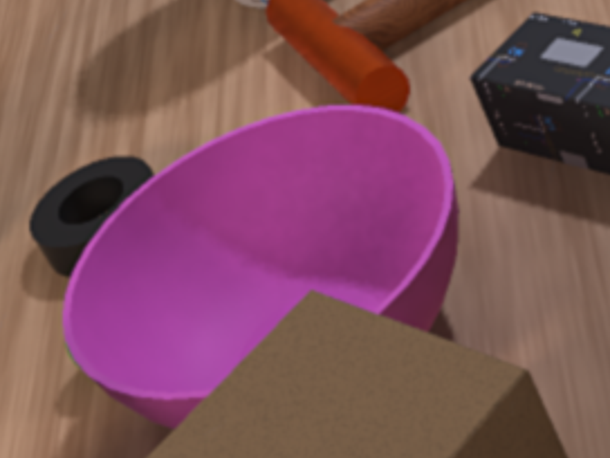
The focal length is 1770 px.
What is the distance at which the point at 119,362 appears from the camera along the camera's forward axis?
678mm

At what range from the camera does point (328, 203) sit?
2.362 feet

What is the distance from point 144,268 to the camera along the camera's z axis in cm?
71.2

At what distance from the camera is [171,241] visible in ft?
2.362

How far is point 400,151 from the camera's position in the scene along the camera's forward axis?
0.690 m
